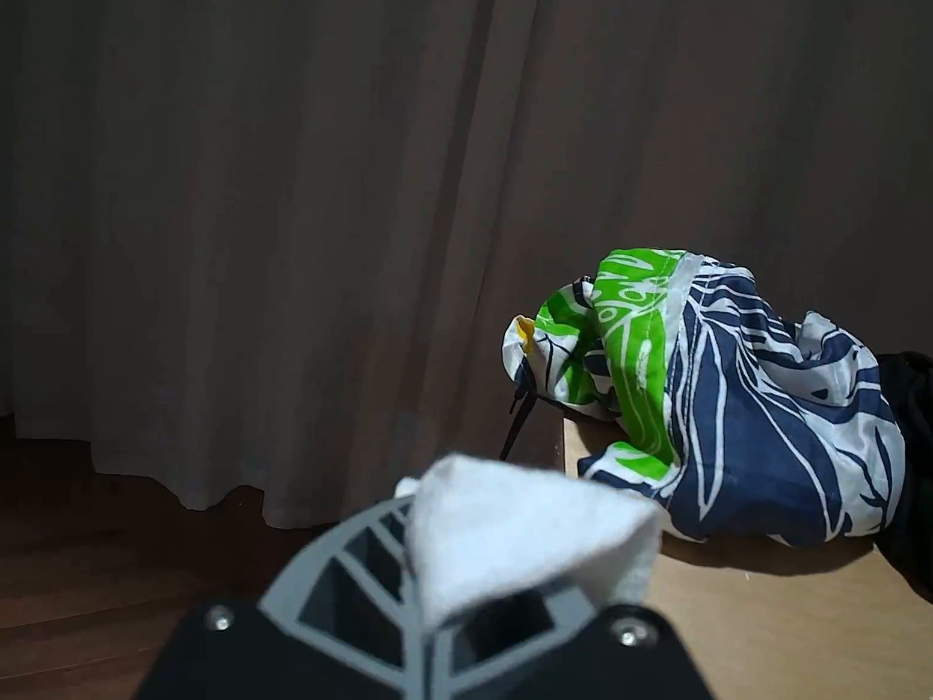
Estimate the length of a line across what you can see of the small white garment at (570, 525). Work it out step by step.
Physical size ≈ 4.5 cm
Edge pixels: (406, 547), (662, 513)
Size in pixels = √((662 - 406)² + (547 - 513)²) = 258 px
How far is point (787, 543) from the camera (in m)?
0.205
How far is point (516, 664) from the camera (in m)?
0.068
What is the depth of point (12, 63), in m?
1.080
